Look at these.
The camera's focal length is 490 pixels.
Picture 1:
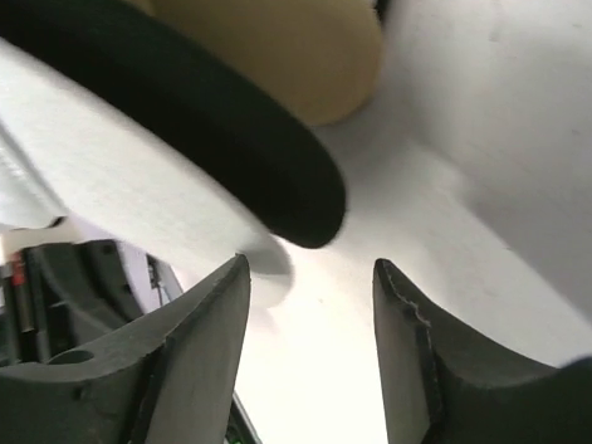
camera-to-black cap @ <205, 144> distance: 12.0 cm
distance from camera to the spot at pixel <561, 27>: 11.6 cm
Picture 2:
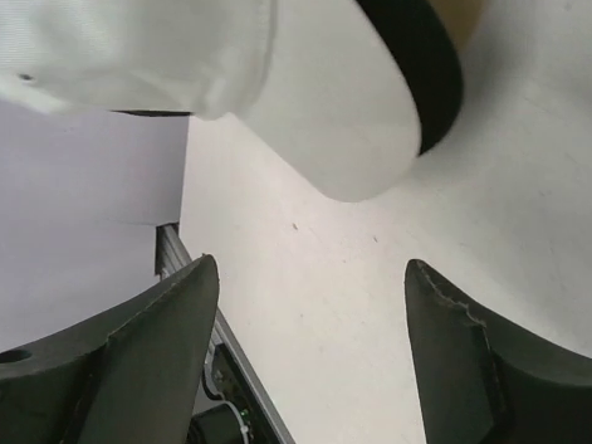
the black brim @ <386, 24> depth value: 17.1 cm
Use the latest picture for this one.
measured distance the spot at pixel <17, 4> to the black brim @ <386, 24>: 11.5 cm
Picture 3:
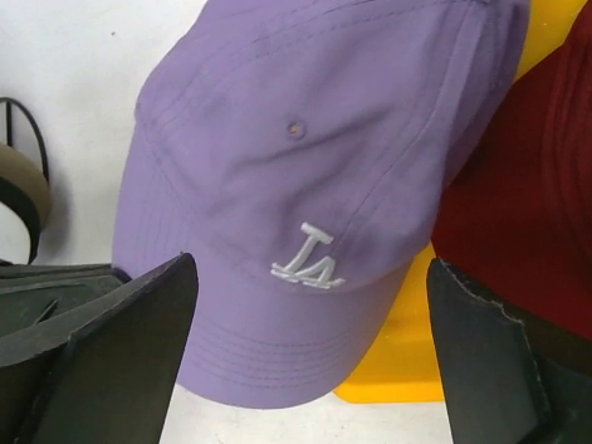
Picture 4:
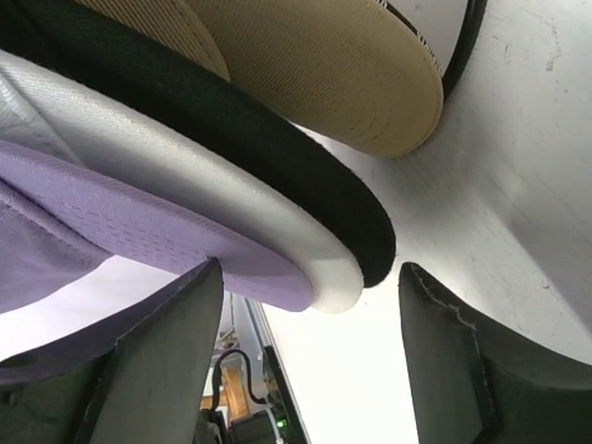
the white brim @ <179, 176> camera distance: 11.6 cm
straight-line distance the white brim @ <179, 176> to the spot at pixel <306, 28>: 4.7 cm
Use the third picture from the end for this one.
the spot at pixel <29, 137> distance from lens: 57.9 cm
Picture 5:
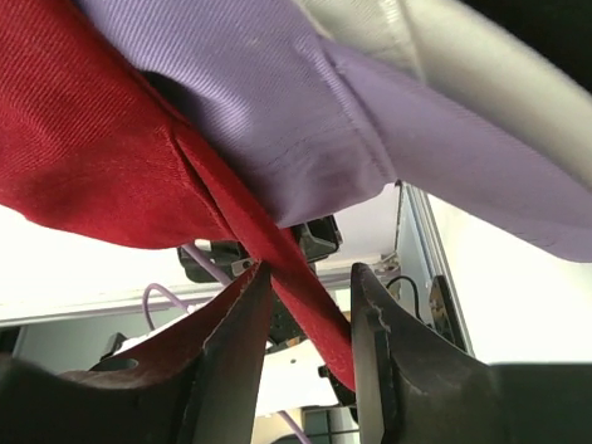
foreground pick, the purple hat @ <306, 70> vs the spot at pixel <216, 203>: the purple hat @ <306, 70>
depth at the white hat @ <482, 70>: 9.4 cm
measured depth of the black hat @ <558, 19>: 9.2 cm
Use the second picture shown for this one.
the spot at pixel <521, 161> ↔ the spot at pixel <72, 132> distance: 53.2 cm
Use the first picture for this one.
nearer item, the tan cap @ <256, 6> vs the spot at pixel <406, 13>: the tan cap @ <256, 6>
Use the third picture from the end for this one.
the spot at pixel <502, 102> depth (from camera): 26.1 cm
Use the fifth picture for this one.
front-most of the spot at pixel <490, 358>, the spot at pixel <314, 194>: the spot at pixel <314, 194>
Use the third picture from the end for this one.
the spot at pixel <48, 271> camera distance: 25.9 cm
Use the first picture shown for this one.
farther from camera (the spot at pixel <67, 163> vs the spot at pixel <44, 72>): the spot at pixel <67, 163>
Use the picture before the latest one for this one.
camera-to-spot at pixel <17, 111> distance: 10.2 cm
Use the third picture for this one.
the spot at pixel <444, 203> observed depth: 29.0 cm
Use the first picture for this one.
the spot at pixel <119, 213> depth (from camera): 13.9 cm
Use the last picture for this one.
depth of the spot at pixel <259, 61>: 9.6 cm
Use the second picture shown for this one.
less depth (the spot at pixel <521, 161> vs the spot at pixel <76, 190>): the spot at pixel <521, 161>
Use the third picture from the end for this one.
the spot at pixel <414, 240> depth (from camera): 19.2 cm
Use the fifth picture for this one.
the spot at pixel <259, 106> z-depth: 10.3 cm
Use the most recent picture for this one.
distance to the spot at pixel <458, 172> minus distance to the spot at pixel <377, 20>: 3.1 cm
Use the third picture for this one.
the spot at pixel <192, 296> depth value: 15.0 cm
